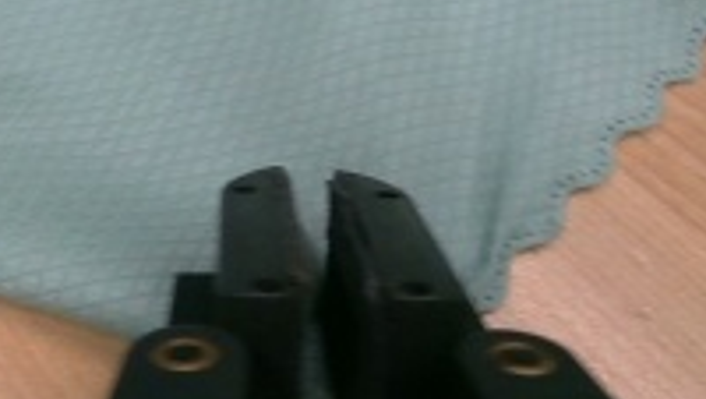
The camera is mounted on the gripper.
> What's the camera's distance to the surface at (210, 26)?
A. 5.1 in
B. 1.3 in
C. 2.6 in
A
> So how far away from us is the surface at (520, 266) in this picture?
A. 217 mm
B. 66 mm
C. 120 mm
C
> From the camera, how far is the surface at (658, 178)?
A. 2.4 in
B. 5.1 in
B
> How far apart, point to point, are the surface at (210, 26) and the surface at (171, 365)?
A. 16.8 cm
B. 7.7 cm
B
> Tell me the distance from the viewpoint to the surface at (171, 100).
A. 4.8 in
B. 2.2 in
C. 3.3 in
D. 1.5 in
A
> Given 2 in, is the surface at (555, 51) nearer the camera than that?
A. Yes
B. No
B
